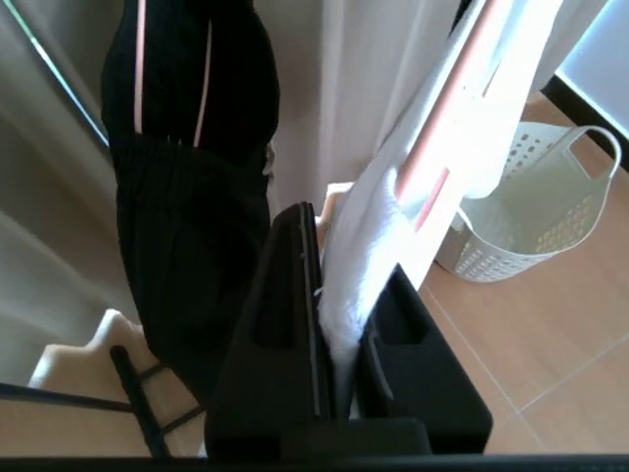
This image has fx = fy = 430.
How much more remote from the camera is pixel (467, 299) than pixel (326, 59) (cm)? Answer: About 53.4 cm.
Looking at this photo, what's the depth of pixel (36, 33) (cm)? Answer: About 47.1 cm.
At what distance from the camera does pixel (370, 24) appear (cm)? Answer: About 75.1 cm.
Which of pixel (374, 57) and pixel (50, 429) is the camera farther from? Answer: Pixel (50, 429).
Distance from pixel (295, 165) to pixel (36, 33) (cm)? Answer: About 61.4 cm.
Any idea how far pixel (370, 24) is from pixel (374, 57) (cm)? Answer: About 8.1 cm.
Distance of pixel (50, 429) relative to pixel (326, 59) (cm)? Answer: About 121.1 cm.
